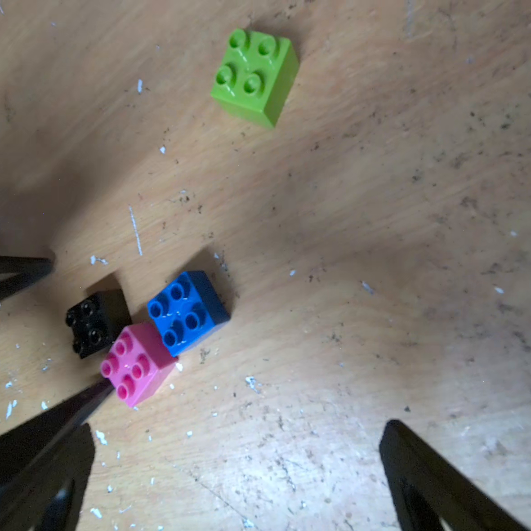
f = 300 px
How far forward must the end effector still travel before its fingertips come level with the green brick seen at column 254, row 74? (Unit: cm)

About 9.7 cm

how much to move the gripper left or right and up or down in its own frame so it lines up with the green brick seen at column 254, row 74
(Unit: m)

Right: 0.011 m, up: 0.100 m

